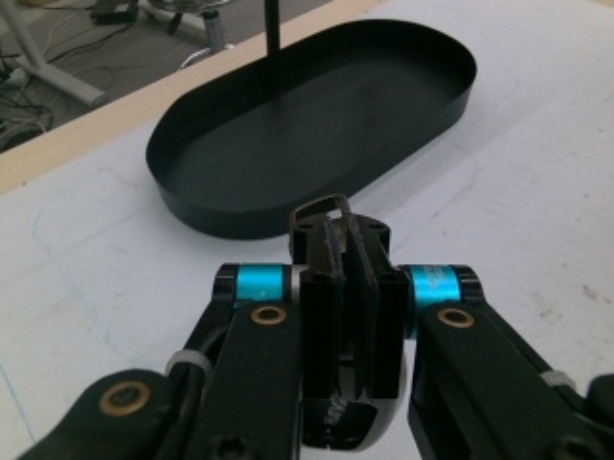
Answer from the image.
Question: Which has the larger depth value, the spot at <354, 313> or the spot at <440, 357>?
Answer: the spot at <354, 313>

Question: Is the spot at <501, 284> nearer the camera than the spot at <382, 234>, or is it the reverse?
Answer: the spot at <382, 234>

Question: The spot at <501, 284> from the spot at <338, 106>, distance? (in inches)
Answer: about 8 inches

